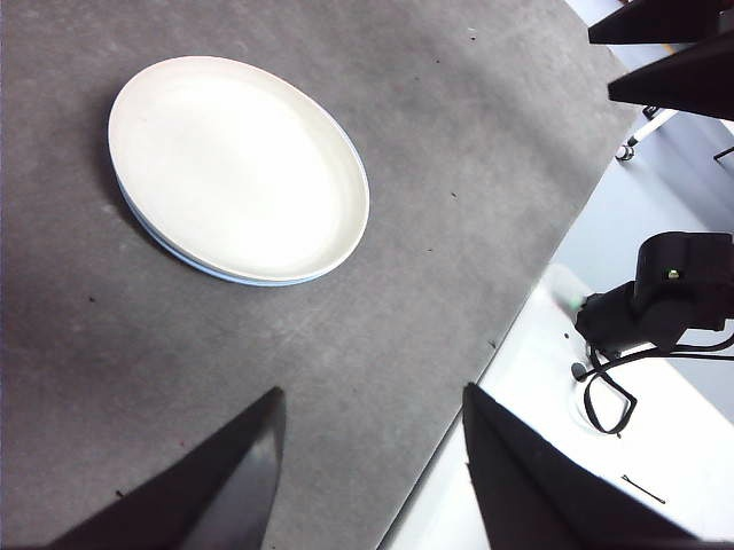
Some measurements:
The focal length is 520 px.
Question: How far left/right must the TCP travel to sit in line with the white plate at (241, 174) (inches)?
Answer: left: 4.3 inches

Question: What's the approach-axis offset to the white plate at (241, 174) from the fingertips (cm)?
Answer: 32.1 centimeters

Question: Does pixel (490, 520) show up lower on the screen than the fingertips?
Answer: yes

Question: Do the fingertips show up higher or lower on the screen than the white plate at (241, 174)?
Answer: lower

